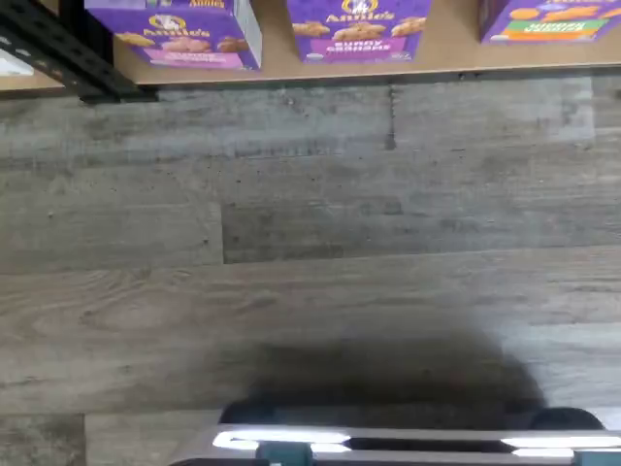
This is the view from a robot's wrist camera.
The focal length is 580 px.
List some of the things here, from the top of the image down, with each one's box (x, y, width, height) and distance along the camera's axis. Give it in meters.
- purple cracker box: [85, 0, 177, 69]; 0.590 m
- purple cracker box: [287, 0, 145, 63]; 0.621 m
- black metal shelf: [0, 0, 156, 104]; 0.605 m

